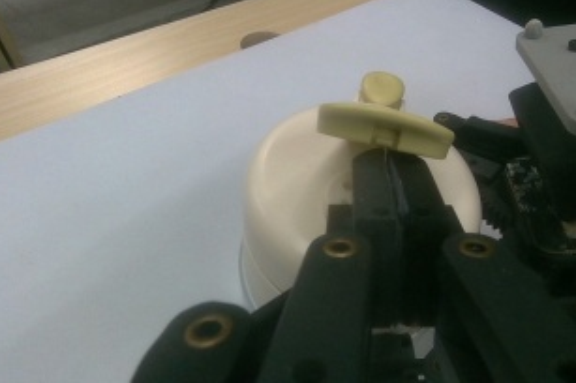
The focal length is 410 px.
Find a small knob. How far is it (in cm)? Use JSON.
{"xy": [379, 87], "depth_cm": 16.7}
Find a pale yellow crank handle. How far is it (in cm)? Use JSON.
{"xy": [383, 126], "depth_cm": 9.8}
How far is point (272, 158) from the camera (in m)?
0.133
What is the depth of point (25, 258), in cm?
21.3
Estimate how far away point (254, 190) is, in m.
0.125
